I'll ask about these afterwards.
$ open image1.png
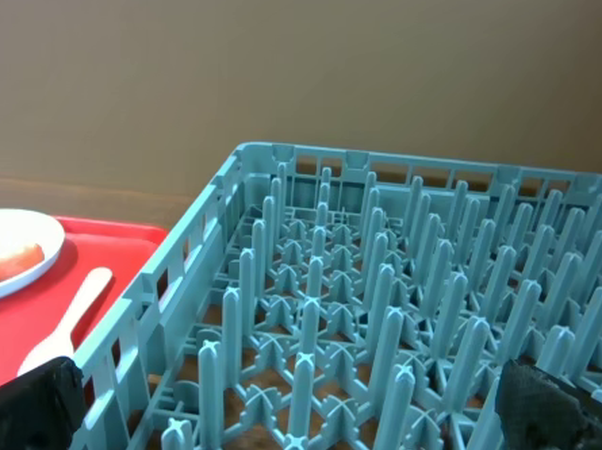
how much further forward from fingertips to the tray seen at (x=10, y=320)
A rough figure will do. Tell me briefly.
23 centimeters from the fingertips.
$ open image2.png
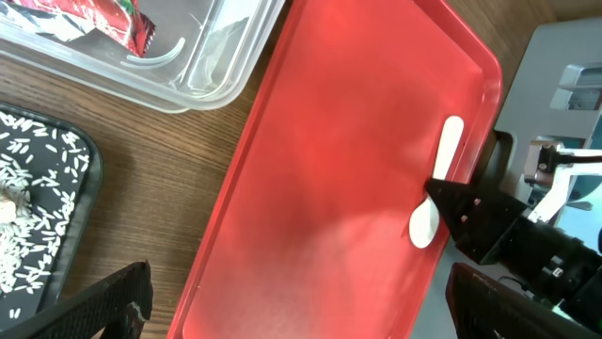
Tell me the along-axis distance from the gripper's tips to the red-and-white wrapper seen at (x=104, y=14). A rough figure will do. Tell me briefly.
Around 11 centimeters to go.
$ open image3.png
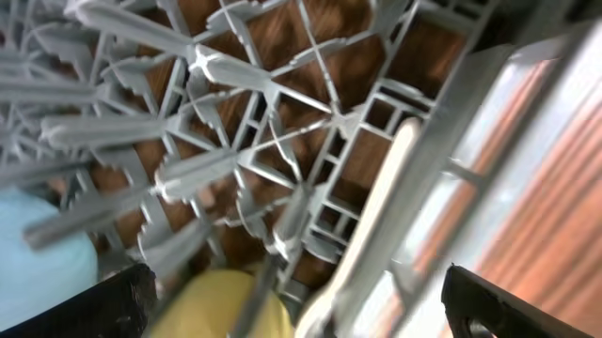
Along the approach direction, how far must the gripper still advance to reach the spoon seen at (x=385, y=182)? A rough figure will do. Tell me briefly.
Still 9 centimeters.
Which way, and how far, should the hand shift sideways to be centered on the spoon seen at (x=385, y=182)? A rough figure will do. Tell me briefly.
From here, 5 centimeters right.
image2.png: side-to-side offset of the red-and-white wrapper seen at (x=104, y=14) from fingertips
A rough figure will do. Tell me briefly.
Around 10 centimeters left.
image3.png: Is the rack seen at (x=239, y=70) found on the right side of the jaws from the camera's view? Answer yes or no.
No.
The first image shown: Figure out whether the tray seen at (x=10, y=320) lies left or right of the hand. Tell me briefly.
Left, judging by the image.
